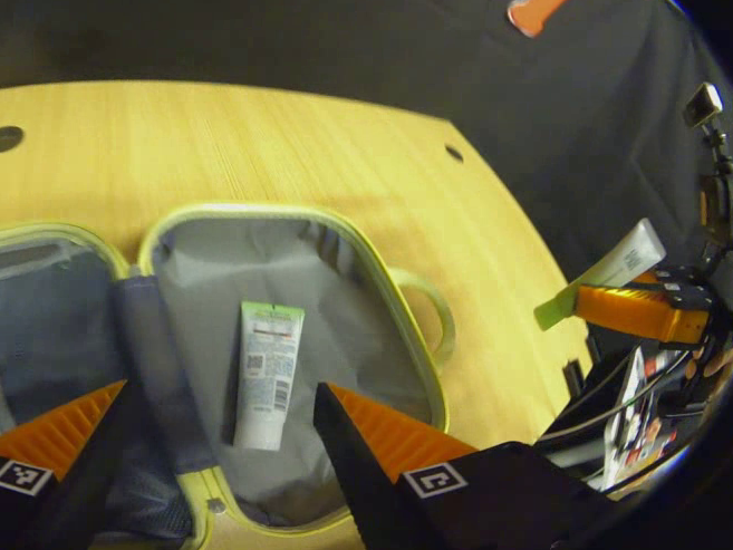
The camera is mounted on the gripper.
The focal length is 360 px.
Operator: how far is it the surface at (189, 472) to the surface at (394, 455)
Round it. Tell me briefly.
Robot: The distance from the surface at (189, 472) to the surface at (394, 455) is 13 centimetres.
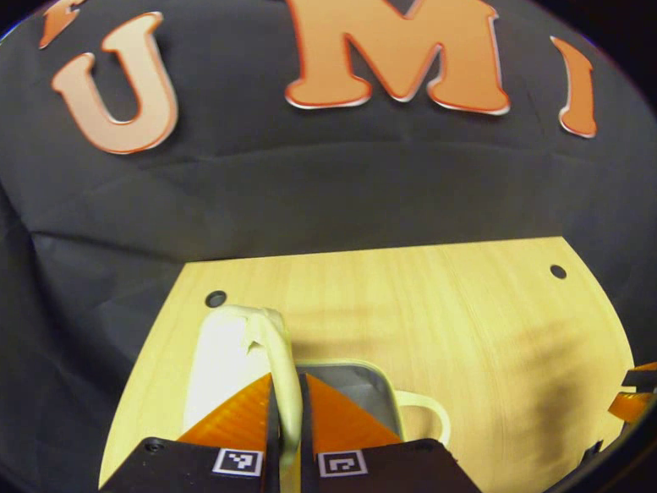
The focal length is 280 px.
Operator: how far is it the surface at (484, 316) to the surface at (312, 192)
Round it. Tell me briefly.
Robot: The distance from the surface at (484, 316) to the surface at (312, 192) is 48 centimetres.
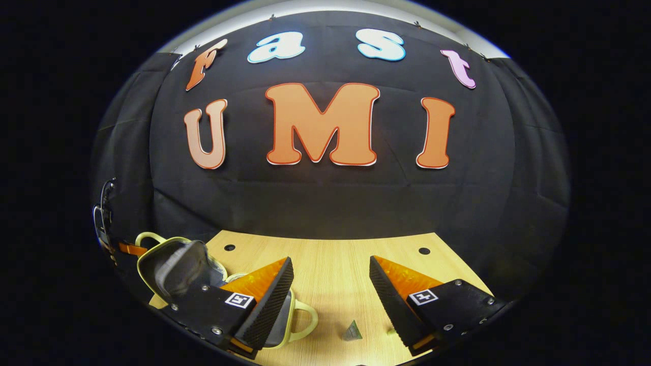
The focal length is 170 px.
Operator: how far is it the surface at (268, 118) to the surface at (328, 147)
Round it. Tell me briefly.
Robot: The distance from the surface at (268, 118) to the surface at (328, 147) is 23 centimetres.
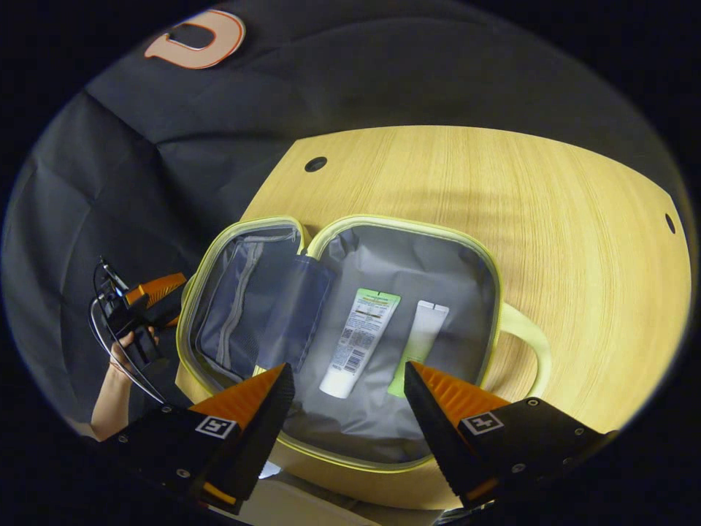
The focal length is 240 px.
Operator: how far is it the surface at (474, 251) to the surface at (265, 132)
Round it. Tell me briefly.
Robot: The distance from the surface at (474, 251) to the surface at (265, 132) is 63 centimetres.
